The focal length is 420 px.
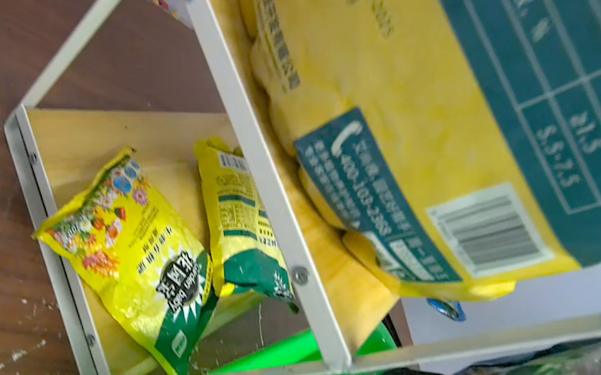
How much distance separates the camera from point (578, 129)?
14.0cm

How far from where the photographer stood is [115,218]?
0.270m

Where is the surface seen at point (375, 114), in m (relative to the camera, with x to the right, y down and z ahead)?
(0.023, -0.023, 0.157)

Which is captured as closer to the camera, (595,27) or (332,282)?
(595,27)

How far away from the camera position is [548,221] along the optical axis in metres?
0.155

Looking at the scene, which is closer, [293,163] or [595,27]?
[595,27]

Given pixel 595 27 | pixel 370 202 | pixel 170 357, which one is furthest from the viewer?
pixel 170 357

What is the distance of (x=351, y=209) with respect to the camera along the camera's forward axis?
0.174 m

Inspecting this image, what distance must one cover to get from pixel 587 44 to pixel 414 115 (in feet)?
0.141

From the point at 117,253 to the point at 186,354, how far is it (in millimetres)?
90

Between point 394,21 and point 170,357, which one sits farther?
point 170,357

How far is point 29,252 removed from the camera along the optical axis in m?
0.267

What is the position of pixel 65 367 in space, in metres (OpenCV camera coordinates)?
(-0.162, 0.118, 0.262)

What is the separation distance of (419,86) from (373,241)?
0.058 metres

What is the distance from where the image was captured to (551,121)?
0.141 meters

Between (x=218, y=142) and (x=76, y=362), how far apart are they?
227 millimetres

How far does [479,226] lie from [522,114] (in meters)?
0.038

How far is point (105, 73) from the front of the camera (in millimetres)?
397

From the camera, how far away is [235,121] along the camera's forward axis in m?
0.183

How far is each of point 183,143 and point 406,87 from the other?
29.6 centimetres

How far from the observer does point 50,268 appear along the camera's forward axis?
27.5 cm

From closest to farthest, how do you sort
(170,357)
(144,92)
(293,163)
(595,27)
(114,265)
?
1. (595,27)
2. (293,163)
3. (114,265)
4. (170,357)
5. (144,92)

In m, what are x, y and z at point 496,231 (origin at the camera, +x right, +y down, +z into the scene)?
(0.062, 0.014, 0.162)
